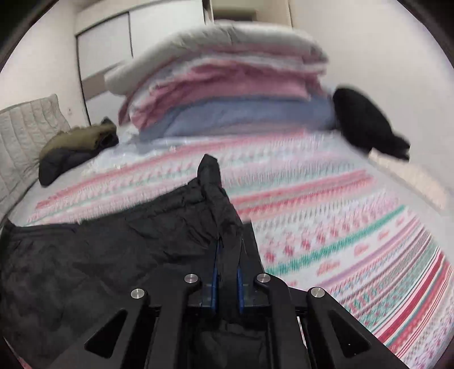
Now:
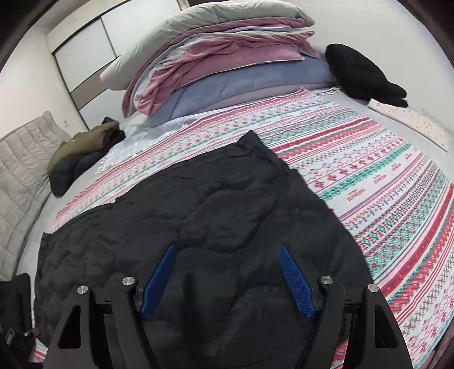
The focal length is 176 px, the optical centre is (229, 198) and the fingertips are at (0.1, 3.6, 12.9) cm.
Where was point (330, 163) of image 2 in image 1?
[309, 224]
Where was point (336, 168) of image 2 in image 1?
[314, 231]
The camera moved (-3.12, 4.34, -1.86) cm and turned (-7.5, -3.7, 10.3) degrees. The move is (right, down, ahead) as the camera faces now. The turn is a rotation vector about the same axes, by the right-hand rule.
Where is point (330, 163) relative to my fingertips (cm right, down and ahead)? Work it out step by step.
In image 1: (309, 224)
Lens distortion: too large to triangulate
Estimated depth ~ 25.2 cm
Right of the camera ~ 16.8 cm
Down from the camera ~ -5.7 cm
From the fingertips = (right, down, depth) - fingertips = (16.8, -5.7, 25.2) - (0.1, 3.6, 12.9) = (16.7, -9.3, 12.3) cm
If I closed now, would that point be between the fingertips? no
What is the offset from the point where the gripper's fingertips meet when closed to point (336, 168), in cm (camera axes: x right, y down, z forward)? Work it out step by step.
In image 1: (314, 231)
Lens distortion: too large to triangulate
Estimated depth ~ 24.3 cm
Right of the camera ~ 17.3 cm
Down from the camera ~ -4.9 cm
From the fingertips = (right, down, depth) - fingertips = (17.3, -4.9, 24.3) - (0.1, 3.6, 12.9) = (17.2, -8.5, 11.4) cm
If I closed now, would that point be between the fingertips? no
